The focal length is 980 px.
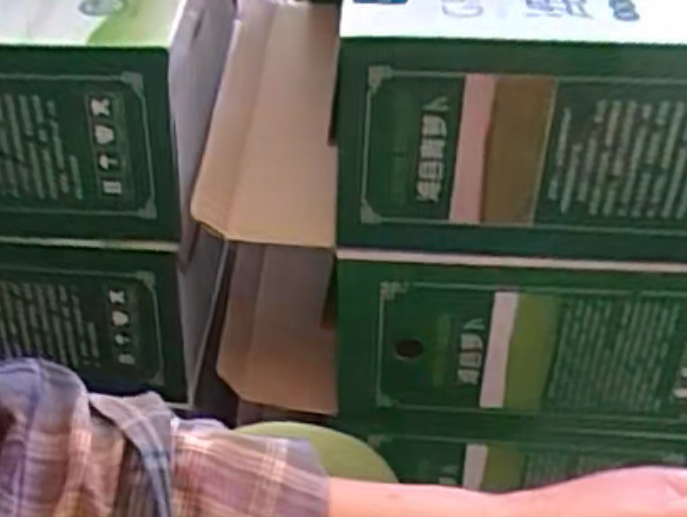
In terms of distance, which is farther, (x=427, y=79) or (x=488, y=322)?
(x=488, y=322)

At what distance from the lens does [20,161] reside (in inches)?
22.64

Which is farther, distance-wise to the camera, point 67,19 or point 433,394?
point 433,394

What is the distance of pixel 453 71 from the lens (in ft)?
1.703

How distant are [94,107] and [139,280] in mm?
122

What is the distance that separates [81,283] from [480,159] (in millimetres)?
267

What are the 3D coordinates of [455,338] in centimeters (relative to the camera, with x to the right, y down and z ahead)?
(7.0, 5.1, 62.9)

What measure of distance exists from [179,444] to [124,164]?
249 mm

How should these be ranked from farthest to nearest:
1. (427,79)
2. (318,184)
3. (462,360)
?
(318,184), (462,360), (427,79)

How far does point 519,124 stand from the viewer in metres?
0.538

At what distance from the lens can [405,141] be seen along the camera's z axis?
21.50 inches

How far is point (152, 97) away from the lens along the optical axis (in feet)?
1.806

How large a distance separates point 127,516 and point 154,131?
0.893ft

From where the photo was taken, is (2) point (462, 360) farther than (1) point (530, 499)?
Yes

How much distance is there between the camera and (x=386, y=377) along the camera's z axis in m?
0.654

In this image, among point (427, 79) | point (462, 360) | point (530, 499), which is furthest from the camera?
point (462, 360)

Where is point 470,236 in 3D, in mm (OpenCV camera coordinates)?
(74, -12, 582)

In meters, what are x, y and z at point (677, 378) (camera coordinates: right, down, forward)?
(0.212, 0.077, 0.645)

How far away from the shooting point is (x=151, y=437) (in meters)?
0.365

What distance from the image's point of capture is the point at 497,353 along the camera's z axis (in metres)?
0.636

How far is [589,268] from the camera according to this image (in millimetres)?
593

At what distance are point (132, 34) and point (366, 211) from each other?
0.541ft

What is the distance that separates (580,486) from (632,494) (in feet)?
0.066
